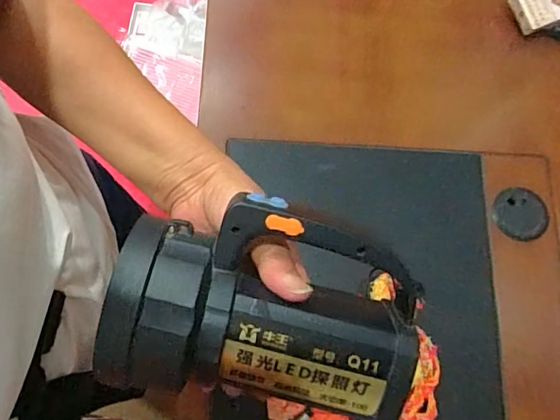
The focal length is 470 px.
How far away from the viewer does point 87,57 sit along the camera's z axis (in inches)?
11.91

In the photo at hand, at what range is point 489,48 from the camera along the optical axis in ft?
2.179

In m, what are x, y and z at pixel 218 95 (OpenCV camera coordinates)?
(-0.086, -0.156, 0.617)

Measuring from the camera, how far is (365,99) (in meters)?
0.632

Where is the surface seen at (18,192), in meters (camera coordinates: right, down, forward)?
(-0.126, -0.008, 0.208)

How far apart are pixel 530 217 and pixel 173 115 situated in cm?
47.9

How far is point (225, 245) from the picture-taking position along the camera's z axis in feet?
0.859

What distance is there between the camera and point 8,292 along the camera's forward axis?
21.4 centimetres

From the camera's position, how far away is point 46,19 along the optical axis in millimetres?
291

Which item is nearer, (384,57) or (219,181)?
(219,181)

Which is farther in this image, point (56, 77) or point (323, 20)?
point (323, 20)

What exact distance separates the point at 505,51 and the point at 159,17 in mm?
722

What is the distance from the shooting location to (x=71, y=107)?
31.3 centimetres

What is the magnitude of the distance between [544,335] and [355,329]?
417 millimetres

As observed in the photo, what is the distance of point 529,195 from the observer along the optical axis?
625 mm

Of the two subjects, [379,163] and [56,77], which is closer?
[56,77]

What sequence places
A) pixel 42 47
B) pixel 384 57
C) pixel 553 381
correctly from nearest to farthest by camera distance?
pixel 42 47
pixel 553 381
pixel 384 57

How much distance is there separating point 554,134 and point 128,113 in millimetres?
555

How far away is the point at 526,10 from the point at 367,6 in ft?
0.662

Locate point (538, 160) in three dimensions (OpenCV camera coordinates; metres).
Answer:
(0.313, -0.066, 0.636)

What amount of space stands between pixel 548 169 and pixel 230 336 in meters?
0.529

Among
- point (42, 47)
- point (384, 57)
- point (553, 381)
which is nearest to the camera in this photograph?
point (42, 47)

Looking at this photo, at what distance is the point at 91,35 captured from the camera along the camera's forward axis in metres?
0.315
